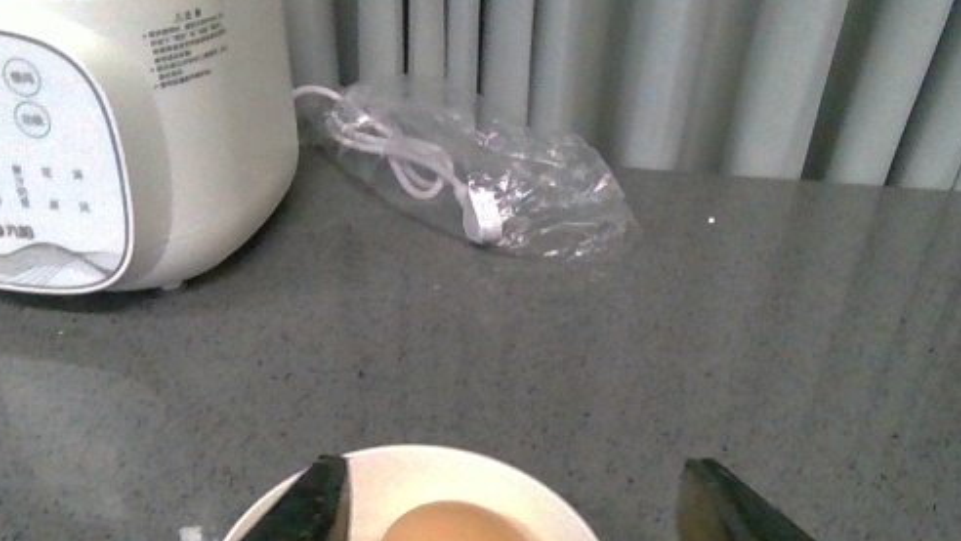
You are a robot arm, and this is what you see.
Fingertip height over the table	16.2 cm.
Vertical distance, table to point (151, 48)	14.2 cm.
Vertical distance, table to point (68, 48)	14.7 cm.
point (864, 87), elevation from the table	7.2 cm.
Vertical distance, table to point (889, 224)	0.0 cm.
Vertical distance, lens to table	23.5 cm.
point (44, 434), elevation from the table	0.0 cm.
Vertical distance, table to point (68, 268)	3.9 cm.
